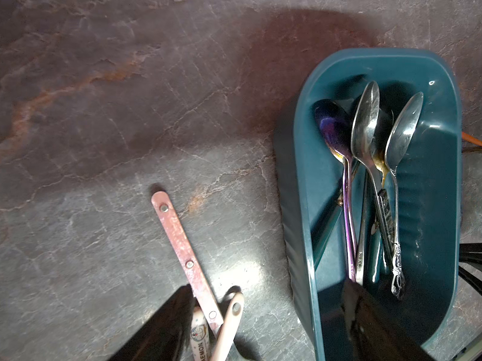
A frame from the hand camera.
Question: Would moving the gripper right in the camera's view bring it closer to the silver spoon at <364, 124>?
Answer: Yes.

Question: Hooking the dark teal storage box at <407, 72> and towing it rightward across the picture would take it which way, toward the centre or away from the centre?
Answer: Away from the centre.

